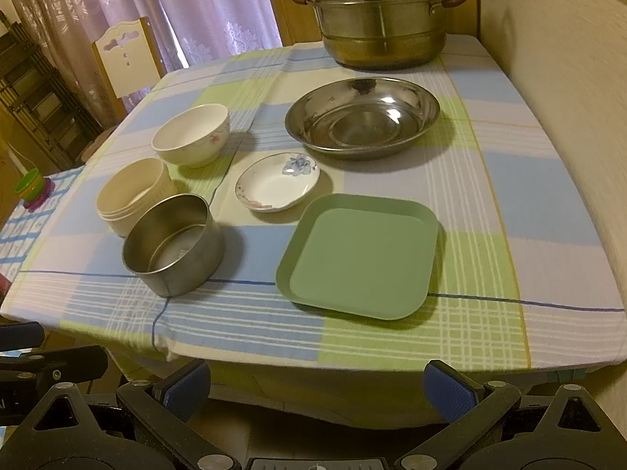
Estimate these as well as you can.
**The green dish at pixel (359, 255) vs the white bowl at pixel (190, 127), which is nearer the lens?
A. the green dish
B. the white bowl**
A

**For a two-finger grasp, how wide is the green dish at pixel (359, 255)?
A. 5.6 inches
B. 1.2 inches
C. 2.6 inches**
A

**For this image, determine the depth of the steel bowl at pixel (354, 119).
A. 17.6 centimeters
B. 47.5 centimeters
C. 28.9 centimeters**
B

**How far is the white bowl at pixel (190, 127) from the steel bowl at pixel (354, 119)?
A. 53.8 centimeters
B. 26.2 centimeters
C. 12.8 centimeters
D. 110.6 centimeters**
B

